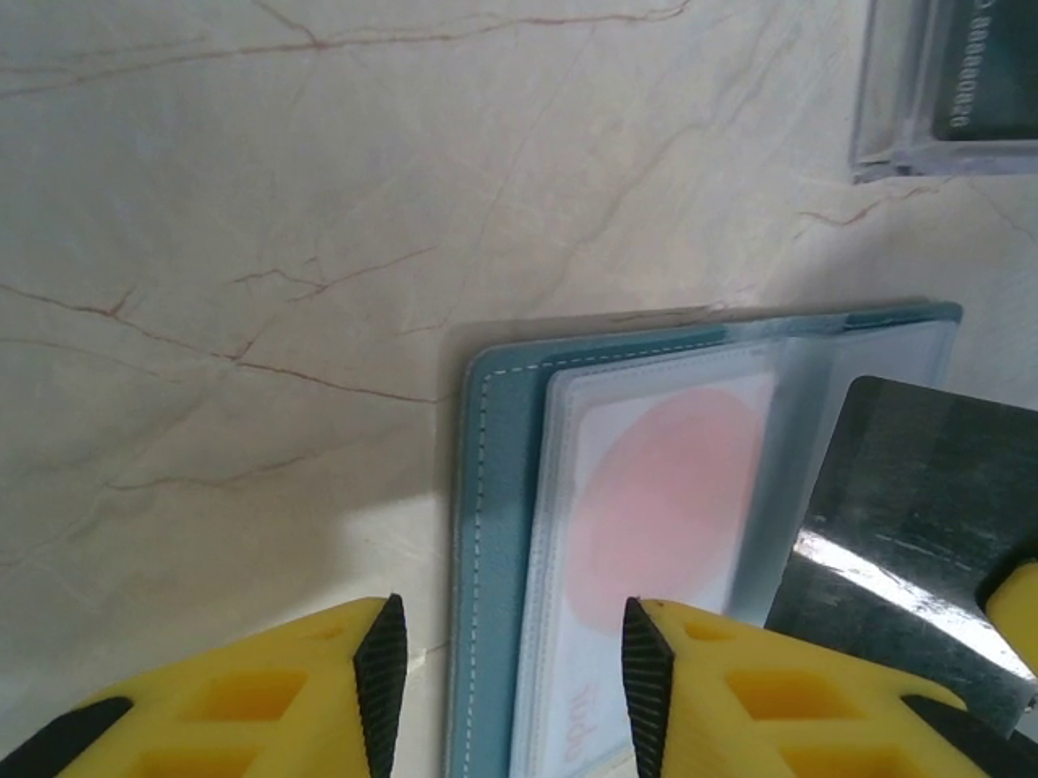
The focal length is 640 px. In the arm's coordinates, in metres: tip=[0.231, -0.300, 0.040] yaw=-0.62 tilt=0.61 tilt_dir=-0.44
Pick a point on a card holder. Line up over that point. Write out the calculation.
Card holder: pixel (495, 488)
Going straight down, the gripper lands at: (438, 555)
Error right in the picture ≈ 0.010 m
Error up in the picture ≈ 0.011 m
Picture right, in the arm's axes = (cos(yaw), sin(yaw)) = (cos(-0.62), sin(-0.62)) = (0.814, -0.581)
Picture up, in the arm's axes = (-sin(yaw), cos(yaw)) = (0.581, 0.814)
Move = error right * picture right + error up * picture up = 0.010 * (0.814, -0.581) + 0.011 * (0.581, 0.814) = (0.015, 0.003) m
New position = tip + move = (0.231, -0.300) + (0.015, 0.003) = (0.246, -0.297) m
Distance to move = sqrt(0.015^2 + 0.003^2) = 0.015 m
Lined up to begin with (within 0.02 m)? 0.015 < 0.02, so yes
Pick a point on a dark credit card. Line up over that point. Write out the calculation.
Dark credit card: pixel (909, 543)
Going straight down, the gripper lands at: (438, 555)
Error right in the picture ≈ 0.099 m
Error up in the picture ≈ -0.017 m
Picture right, in the arm's axes = (cos(yaw), sin(yaw)) = (cos(-0.62), sin(-0.62)) = (0.814, -0.581)
Picture up, in the arm's axes = (-sin(yaw), cos(yaw)) = (0.581, 0.814)
Move = error right * picture right + error up * picture up = 0.099 * (0.814, -0.581) + (-0.017) * (0.581, 0.814) = (0.071, -0.071) m
New position = tip + move = (0.231, -0.300) + (0.071, -0.071) = (0.302, -0.371) m
Distance to move = sqrt(0.071^2 + (-0.071)^2) = 0.100 m
Lined up to begin with (within 0.02 m)? 0.100 >= 0.02, so no
